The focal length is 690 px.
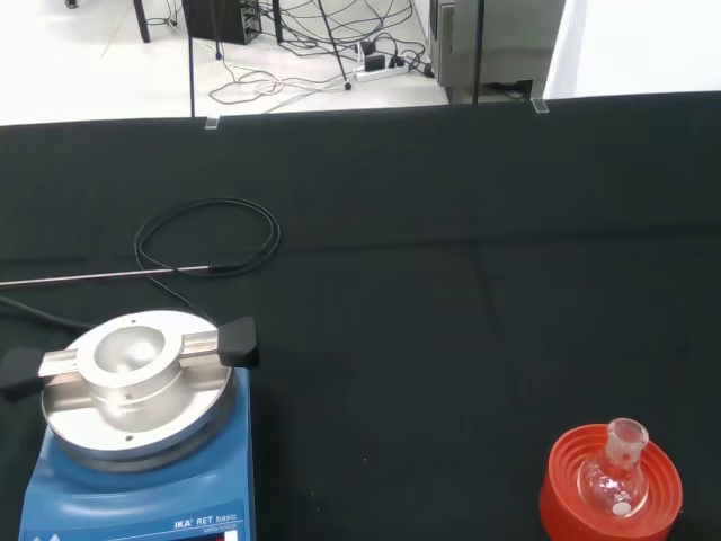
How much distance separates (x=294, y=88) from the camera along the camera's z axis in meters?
2.83

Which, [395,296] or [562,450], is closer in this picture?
[562,450]

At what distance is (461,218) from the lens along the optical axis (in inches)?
32.87

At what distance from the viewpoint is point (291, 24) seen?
3.34 m

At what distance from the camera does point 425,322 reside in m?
0.70

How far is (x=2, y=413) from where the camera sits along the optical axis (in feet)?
2.05

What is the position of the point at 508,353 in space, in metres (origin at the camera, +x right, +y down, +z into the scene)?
(0.140, 0.079, 0.664)

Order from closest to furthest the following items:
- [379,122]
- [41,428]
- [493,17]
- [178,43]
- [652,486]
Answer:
[652,486]
[41,428]
[379,122]
[493,17]
[178,43]

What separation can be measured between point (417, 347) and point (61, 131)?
26.67 inches

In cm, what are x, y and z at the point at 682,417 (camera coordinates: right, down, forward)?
(27.5, 12.6, 60.0)

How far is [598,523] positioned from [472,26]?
7.043 ft

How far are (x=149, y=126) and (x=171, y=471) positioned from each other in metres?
0.67

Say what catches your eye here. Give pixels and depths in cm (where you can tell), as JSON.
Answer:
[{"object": "black-clothed worktop", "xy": [451, 293], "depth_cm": 73.1}, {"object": "small clear round-bottom flask", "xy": [616, 475]}, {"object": "round metal top plate", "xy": [136, 378], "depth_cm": 49.3}, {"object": "blue hotplate stirrer", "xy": [130, 452], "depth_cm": 48.7}, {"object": "thin metal probe", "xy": [103, 275], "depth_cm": 76.9}]

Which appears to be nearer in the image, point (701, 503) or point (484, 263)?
point (701, 503)

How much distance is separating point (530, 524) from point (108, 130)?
2.683ft

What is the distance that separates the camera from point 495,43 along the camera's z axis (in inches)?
95.33

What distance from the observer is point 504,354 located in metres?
0.66

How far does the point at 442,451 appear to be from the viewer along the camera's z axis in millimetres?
580
